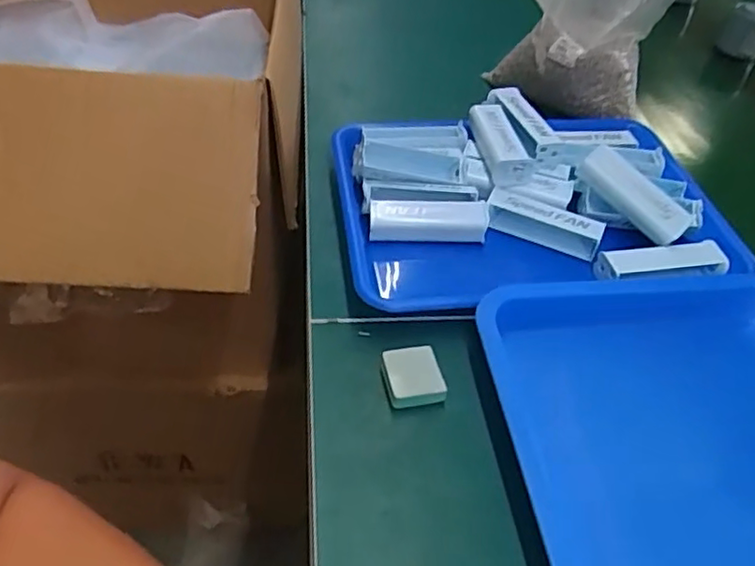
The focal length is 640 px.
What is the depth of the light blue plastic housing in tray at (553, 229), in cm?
56.1
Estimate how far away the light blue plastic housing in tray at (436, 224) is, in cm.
55.8
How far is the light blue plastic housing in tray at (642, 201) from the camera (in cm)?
55.0
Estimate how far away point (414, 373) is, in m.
0.44
